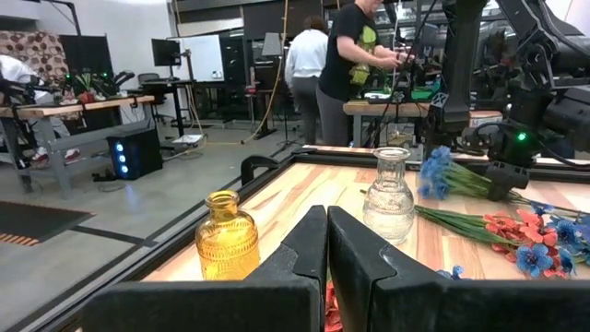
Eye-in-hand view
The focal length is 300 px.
sideways offset of the amber vase at column 229, row 242 from fingertips: Left 8 centimeters
the amber vase at column 229, row 242 height off gripper centerline, wrist view: Down 11 centimeters
end effector to the amber vase at column 229, row 242 axial: 15 centimeters
